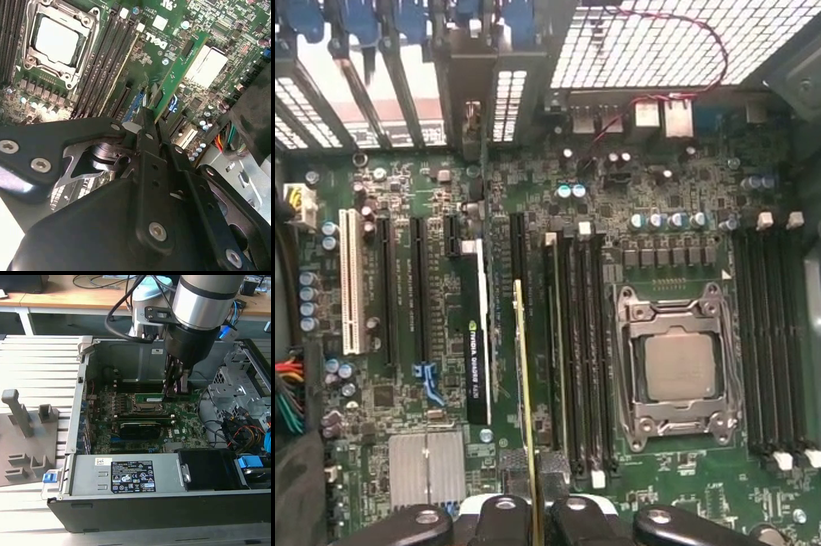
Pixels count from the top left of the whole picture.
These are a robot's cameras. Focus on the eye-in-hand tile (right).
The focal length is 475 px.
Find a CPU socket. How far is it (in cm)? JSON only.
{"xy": [683, 370], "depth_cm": 29.1}
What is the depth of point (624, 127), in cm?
29.1
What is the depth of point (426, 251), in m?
0.291
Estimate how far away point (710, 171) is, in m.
0.306
